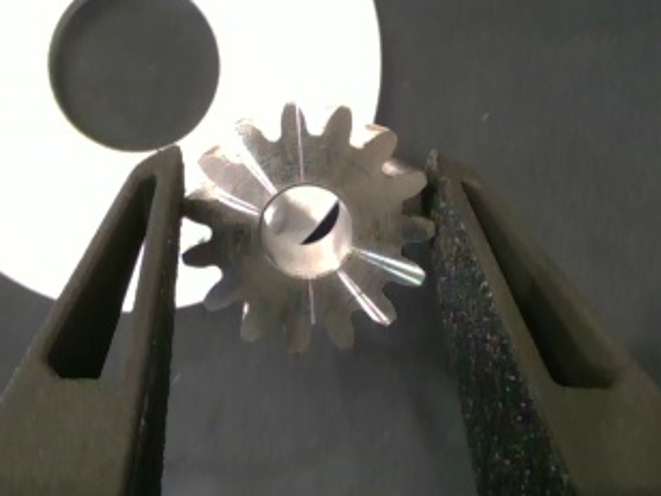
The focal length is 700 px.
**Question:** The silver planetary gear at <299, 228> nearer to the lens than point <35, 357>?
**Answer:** No

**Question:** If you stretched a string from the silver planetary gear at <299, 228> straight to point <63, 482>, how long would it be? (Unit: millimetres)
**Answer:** 60 millimeters

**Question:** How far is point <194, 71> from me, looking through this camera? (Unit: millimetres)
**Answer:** 194 millimeters

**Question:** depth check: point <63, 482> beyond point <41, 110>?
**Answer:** No

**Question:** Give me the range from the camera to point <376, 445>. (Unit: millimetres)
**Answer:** 209 millimeters

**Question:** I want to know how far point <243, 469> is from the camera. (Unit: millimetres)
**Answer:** 207 millimeters

